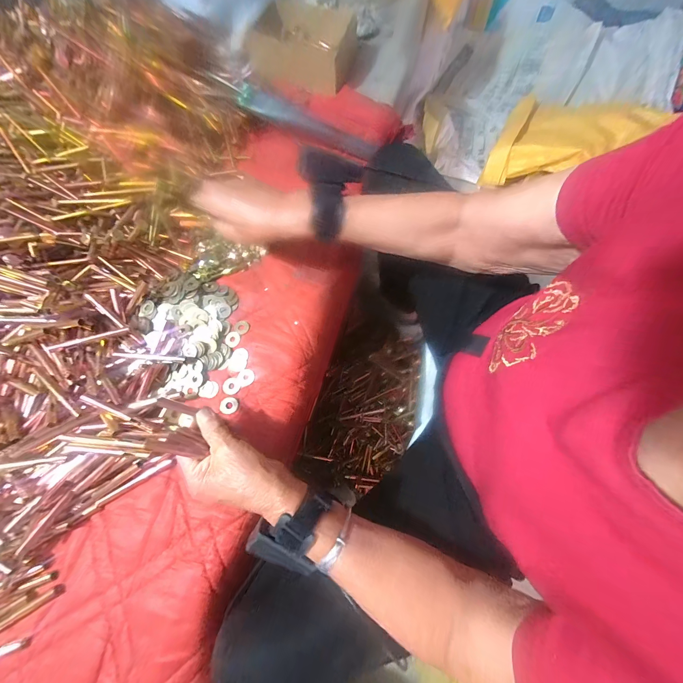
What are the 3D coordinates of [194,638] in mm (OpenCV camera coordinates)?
(-151, 306, 297)

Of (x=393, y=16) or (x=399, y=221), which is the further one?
(x=393, y=16)

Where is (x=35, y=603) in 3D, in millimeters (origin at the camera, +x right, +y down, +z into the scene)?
(-322, 276, 304)

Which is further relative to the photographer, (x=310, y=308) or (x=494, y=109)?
(x=494, y=109)

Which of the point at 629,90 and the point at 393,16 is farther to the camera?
the point at 629,90

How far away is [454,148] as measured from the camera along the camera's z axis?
105.6 centimetres

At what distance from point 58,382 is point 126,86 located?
0.463 m

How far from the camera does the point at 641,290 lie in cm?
18.7

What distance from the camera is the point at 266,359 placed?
393 mm

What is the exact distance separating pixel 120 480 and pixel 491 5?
1664mm

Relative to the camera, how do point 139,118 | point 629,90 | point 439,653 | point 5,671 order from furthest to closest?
point 629,90 → point 139,118 → point 5,671 → point 439,653

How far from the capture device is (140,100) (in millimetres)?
461

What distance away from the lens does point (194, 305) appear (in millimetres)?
403

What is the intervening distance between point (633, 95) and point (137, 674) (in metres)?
2.032

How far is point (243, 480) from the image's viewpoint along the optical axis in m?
0.262

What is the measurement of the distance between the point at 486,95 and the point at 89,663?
1.738 meters

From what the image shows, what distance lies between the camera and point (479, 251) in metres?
0.319

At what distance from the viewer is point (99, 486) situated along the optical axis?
1.100 ft

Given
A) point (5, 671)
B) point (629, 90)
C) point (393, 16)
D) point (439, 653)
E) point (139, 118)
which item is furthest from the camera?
point (629, 90)

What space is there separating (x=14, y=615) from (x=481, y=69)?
181.4cm

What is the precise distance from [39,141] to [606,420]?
80.6 centimetres

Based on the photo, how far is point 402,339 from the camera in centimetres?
81.1

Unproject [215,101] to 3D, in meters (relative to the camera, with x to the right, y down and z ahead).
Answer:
(-0.208, -0.396, 0.476)
